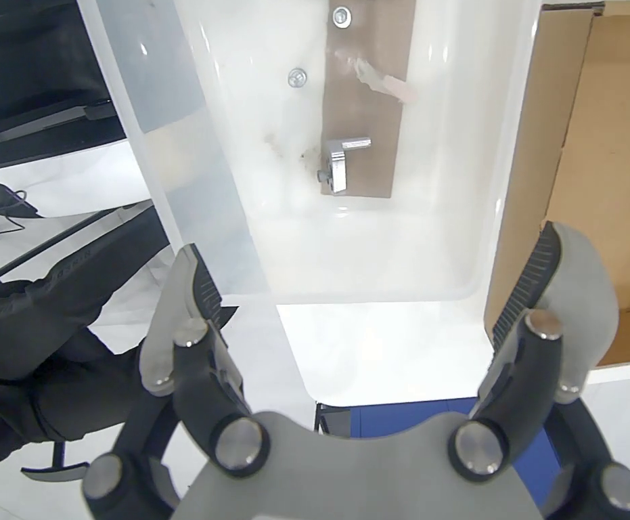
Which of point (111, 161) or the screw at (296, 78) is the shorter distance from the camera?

the screw at (296, 78)

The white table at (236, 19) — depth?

approximately 205 millimeters

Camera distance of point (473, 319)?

approximately 371 millimeters

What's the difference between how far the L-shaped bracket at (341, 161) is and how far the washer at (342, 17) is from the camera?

approximately 46 millimeters

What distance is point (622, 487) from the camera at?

approximately 58 millimeters

